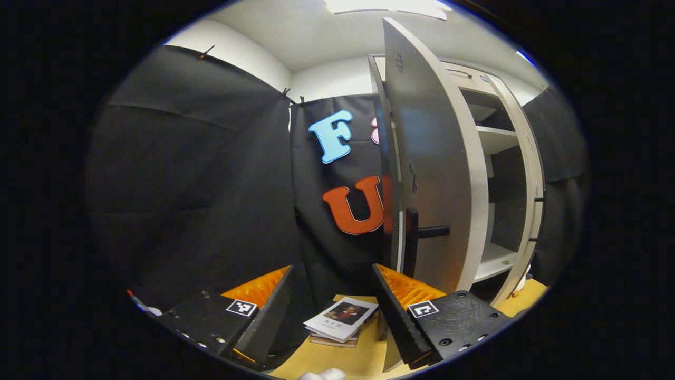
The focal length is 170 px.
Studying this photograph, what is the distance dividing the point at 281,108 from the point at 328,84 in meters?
0.857

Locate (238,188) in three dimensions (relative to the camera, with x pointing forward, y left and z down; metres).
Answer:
(0.620, 0.426, -0.021)

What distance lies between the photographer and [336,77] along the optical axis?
1.351 meters

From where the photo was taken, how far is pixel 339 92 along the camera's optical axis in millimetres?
1343

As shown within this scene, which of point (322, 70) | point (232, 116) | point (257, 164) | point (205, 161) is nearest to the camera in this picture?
point (205, 161)

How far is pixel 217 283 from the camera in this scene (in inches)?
17.56

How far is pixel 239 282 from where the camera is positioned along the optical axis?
0.542 metres

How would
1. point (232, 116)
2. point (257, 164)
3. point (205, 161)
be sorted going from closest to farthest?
point (205, 161)
point (232, 116)
point (257, 164)

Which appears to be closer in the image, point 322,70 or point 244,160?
point 244,160

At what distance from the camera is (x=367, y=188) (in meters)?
0.904

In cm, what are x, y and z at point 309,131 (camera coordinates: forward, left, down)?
(97.7, 19.6, -42.9)

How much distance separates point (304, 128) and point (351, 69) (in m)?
1.105

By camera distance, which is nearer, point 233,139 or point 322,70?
point 233,139

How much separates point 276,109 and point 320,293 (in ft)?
4.511

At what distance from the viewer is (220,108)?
0.479 meters

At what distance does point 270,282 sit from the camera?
0.105 meters

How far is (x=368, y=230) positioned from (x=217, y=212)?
763mm

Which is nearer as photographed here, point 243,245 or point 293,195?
point 243,245

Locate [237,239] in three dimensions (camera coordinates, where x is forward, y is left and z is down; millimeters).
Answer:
(590, 429, 217)

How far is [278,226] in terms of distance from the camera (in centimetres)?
82.5

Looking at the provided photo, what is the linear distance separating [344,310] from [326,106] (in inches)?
48.98

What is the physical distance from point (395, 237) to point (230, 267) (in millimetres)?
644

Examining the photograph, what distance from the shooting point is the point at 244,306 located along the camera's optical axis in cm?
6.2
